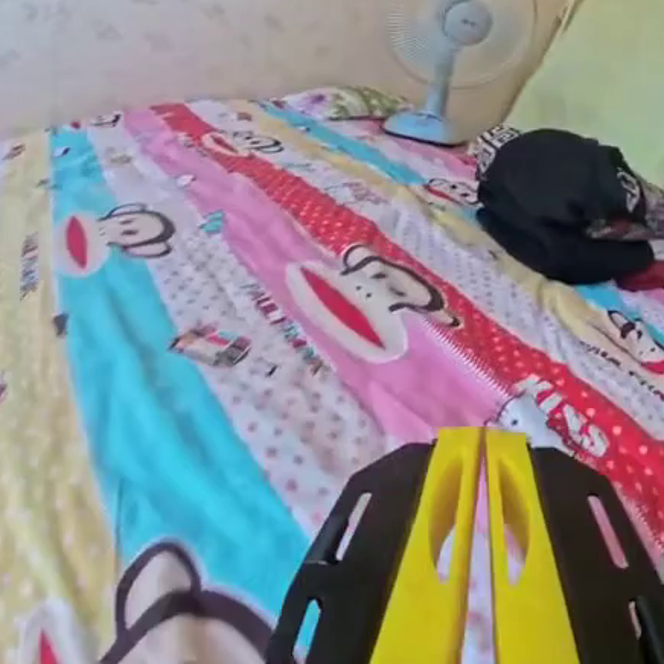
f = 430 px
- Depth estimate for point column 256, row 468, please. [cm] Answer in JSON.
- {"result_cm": 33.2}
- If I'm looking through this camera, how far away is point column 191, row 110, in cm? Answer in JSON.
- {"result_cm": 134.0}
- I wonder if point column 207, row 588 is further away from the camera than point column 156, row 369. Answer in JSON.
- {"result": false}
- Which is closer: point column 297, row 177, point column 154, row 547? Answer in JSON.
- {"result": "point column 154, row 547"}
